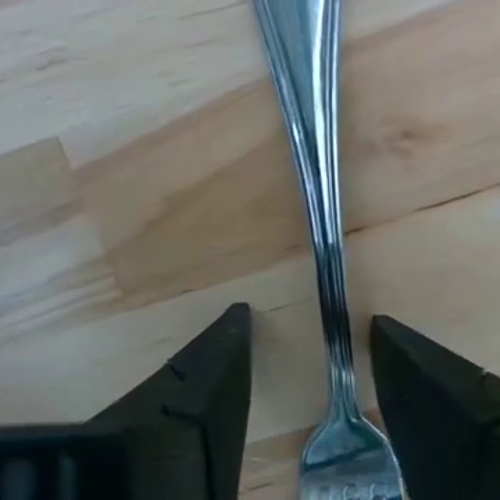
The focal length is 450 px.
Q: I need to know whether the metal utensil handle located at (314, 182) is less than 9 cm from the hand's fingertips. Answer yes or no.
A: Yes.
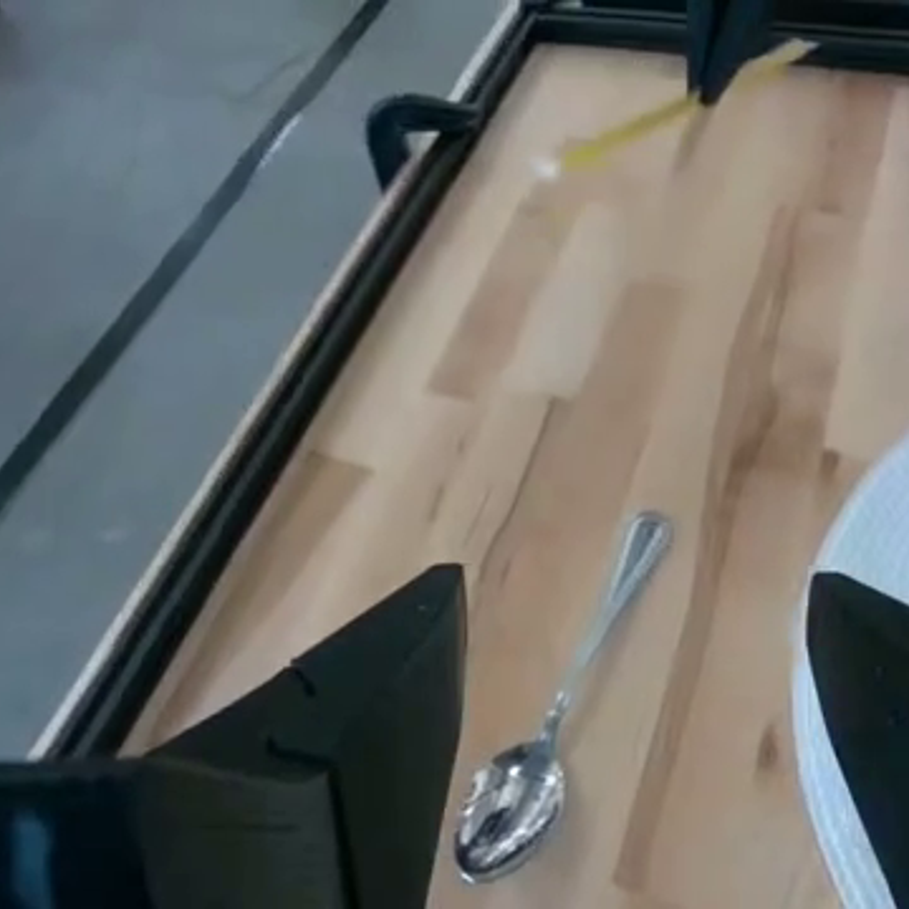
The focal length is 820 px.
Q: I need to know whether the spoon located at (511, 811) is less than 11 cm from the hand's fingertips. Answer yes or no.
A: No.
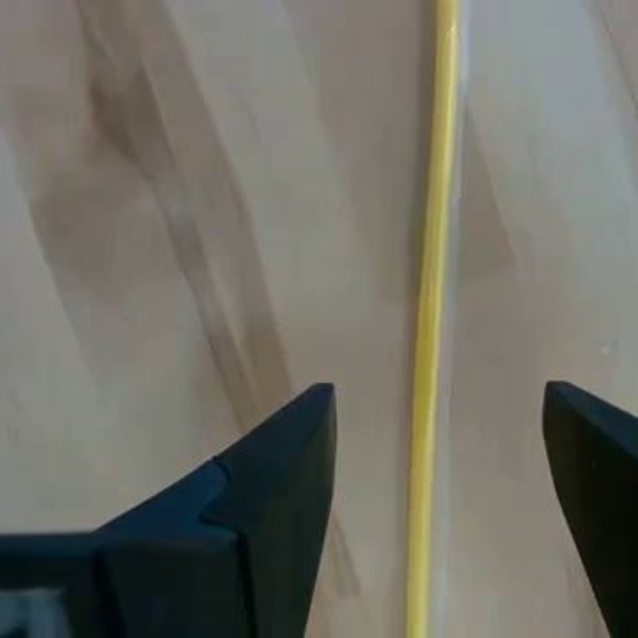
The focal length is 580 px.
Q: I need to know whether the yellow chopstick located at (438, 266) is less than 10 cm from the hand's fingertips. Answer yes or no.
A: Yes.
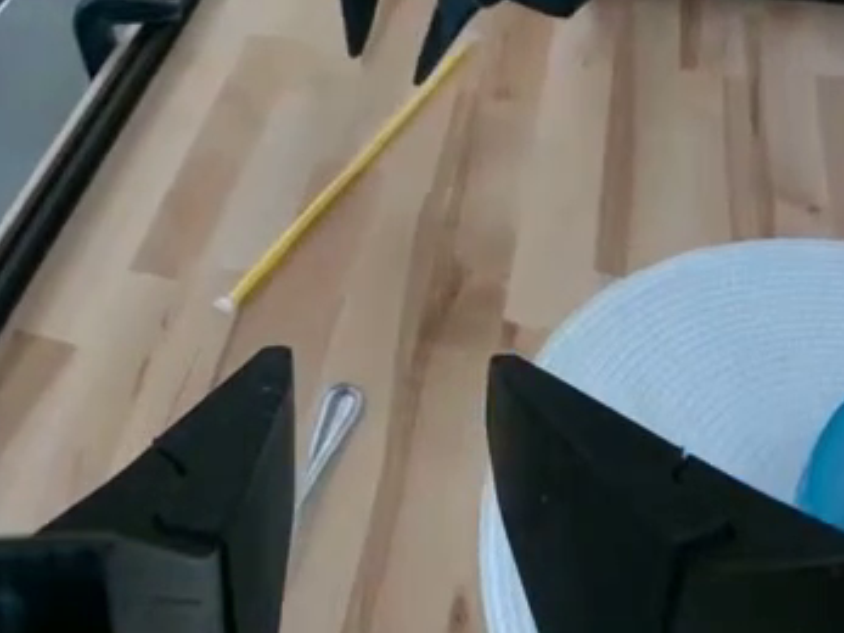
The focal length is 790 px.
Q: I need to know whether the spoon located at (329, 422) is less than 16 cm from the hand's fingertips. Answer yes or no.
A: No.
